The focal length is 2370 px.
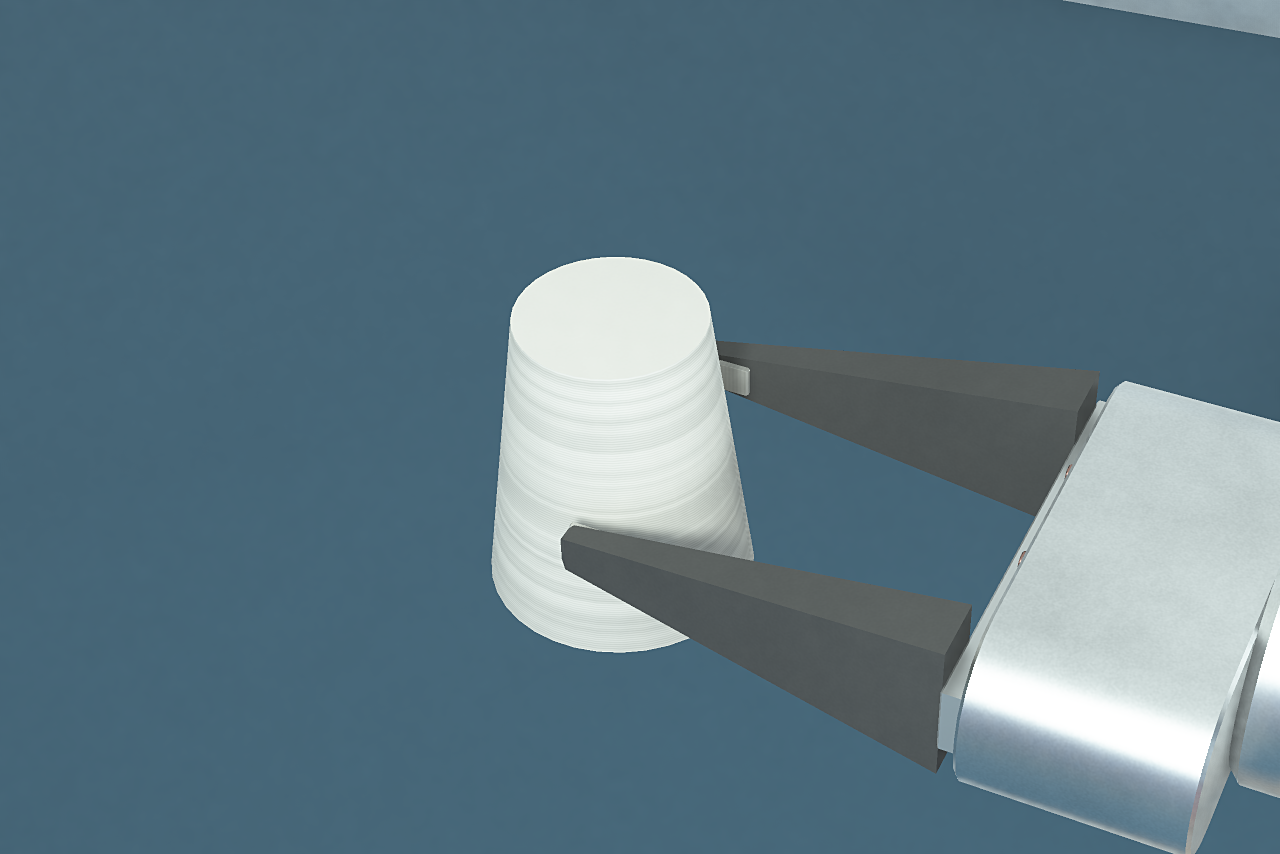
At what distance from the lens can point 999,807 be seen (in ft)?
6.895

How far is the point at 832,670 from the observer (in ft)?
1.824

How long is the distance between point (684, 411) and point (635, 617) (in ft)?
0.199

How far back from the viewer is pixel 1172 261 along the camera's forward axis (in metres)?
2.745

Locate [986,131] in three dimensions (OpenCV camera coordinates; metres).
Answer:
(0.430, -0.367, 2.944)

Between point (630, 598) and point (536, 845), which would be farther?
point (536, 845)

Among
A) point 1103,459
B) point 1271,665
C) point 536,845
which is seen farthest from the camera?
point 536,845

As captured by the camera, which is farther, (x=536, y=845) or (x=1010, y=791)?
(x=536, y=845)

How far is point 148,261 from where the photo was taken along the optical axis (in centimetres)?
268.2

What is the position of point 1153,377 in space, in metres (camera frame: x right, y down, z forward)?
(0.559, -0.054, 2.578)

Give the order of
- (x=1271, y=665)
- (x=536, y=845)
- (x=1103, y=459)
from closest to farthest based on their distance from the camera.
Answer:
1. (x=1271, y=665)
2. (x=1103, y=459)
3. (x=536, y=845)

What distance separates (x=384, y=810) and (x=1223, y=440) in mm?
1578

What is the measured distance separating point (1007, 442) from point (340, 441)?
74.32 inches

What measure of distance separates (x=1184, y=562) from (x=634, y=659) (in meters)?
1.697

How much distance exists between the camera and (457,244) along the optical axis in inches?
107.33

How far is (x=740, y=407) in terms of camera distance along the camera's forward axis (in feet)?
8.257

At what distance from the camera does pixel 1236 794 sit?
2122mm

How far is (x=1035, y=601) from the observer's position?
1.764 ft

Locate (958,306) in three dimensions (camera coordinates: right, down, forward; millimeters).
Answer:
(358, -136, 2666)

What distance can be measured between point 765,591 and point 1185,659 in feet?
0.322

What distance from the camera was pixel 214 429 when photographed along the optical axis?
2.462m

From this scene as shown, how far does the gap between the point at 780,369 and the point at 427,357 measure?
6.409 ft
